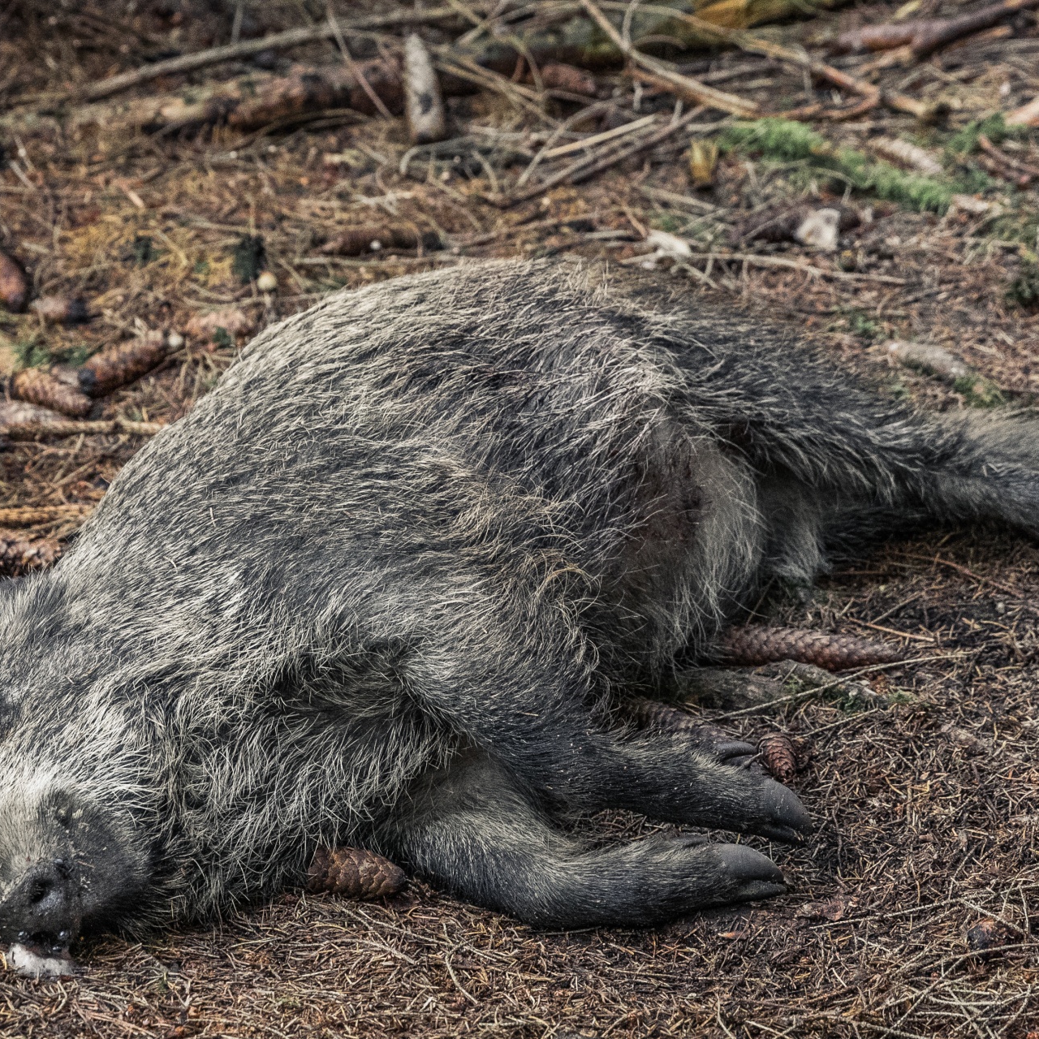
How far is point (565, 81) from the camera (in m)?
6.89
